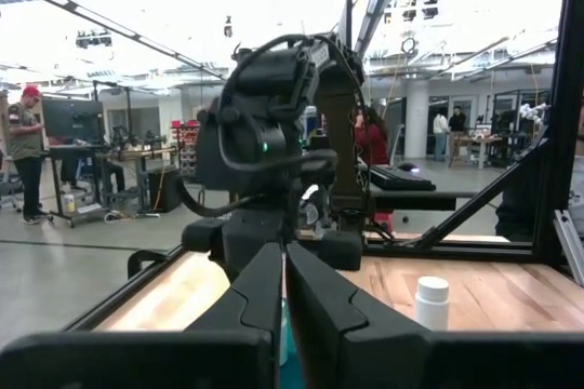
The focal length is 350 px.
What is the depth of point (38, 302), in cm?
221.2
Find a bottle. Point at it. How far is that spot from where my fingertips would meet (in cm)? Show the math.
Where the fingertips would meet: pixel (284, 259), depth ≈ 11.0 cm
Bottle: pixel (433, 304), depth ≈ 43.4 cm
Ahead = object depth - fingertip depth = 43.4 - 11.0 = 32.4 cm
Right of the fingertips ≈ 21.6 cm
Down from the fingertips ≈ 11.4 cm
Distance = √(ahead² + right² + down²) = √(32.4² + 21.6² + 11.4²) = 40.6 cm
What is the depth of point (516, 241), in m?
0.726
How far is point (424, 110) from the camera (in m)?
4.430
